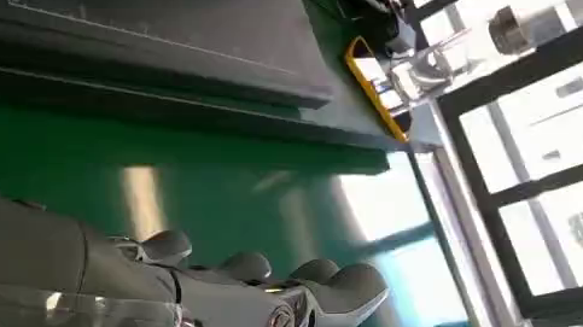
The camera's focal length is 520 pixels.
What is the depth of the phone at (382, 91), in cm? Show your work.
Physical size ≈ 16.4 cm
Edge pixels: (350, 43), (408, 130)
Size in pixels = sqrt((408 - 350)^2 + (130 - 43)^2) = 105 px
Distance from the camera = focal length * physical size / size in pixels = 520 * 16.4 / 105 = 81.2 cm
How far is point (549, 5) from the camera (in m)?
3.63
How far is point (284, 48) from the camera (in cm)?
53.8
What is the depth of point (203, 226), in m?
0.47
